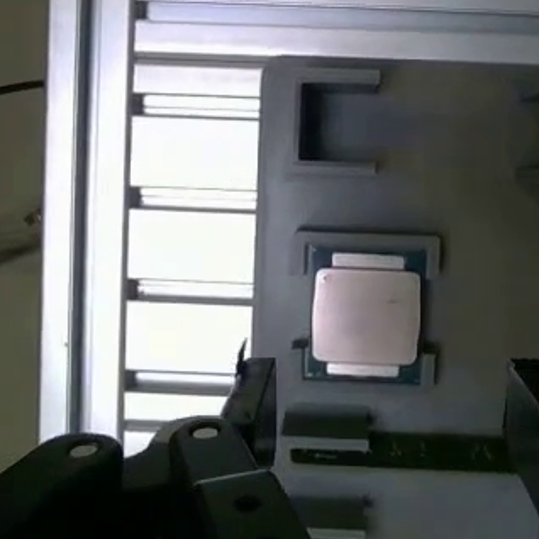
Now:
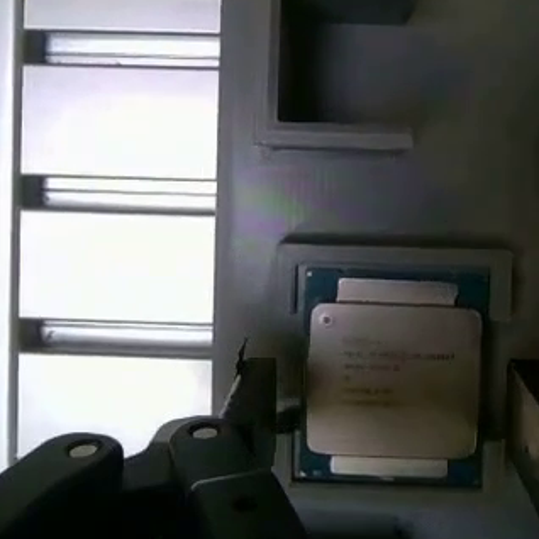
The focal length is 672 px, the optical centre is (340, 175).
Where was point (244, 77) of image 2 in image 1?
[276, 130]
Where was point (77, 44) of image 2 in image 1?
[166, 102]
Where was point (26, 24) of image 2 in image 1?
[134, 89]
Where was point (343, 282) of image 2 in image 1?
[335, 255]
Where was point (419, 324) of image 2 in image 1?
[382, 281]
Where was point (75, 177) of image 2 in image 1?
[161, 187]
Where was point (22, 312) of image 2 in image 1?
[129, 274]
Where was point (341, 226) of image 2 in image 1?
[335, 221]
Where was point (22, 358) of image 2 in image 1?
[129, 304]
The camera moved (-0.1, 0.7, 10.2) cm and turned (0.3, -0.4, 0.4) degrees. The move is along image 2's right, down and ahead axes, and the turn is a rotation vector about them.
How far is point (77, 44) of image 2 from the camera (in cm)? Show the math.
In image 1: (166, 102)
Lens distortion: small
Corrected for the turn = (166, 102) rotated by (-0.3, 0.4, -0.4) degrees = (171, 107)
Shift in x = 171 - 77 = 94 px
Pixels from centre = 171 - 340 = -169 px
Depth = (focal length * move right - pixels from centre * move ahead) / shift = (672 * (-0.1) - (-169) * 10.2) / 94 = (-67.2 - (-1723.8)) / 94 = 1656.6 / 94 = 17.6 cm
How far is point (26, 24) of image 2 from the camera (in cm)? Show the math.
In image 1: (134, 89)
Lens distortion: small
Corrected for the turn = (134, 89) rotated by (-0.3, 0.4, -0.4) degrees = (139, 94)
Shift in x = 139 - 26 = 113 px
Pixels from centre = 139 - 340 = -201 px
Depth = (focal length * move right - pixels from centre * move ahead) / shift = (672 * (-0.1) - (-201) * 10.2) / 113 = (-67.2 - (-2050.2)) / 113 = 1983 / 113 = 17.5 cm
